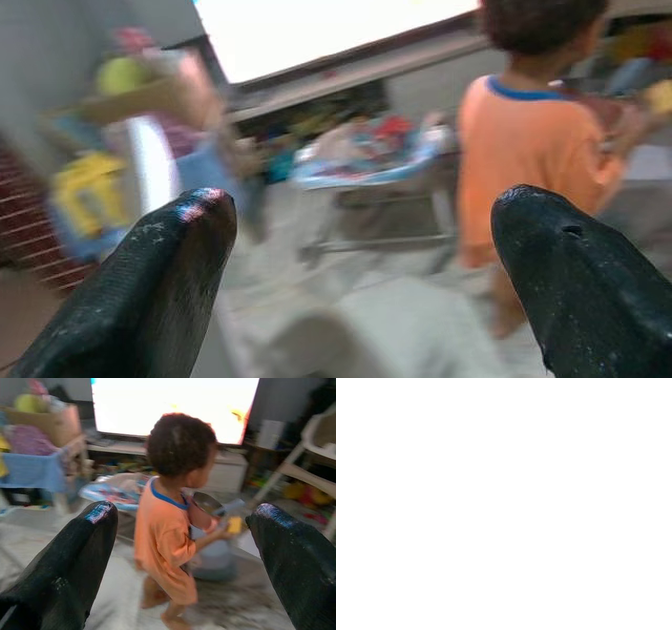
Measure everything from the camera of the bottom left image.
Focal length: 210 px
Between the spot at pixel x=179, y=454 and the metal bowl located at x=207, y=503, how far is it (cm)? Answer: 22.5 cm.
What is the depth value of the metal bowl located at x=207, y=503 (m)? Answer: 0.647 m.
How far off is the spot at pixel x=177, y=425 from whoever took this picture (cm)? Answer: 47.3 cm.
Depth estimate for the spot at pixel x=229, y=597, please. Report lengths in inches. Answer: 37.9 in.
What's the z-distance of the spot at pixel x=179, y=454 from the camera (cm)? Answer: 47.6 cm.
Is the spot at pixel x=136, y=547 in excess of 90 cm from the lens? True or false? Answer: False.
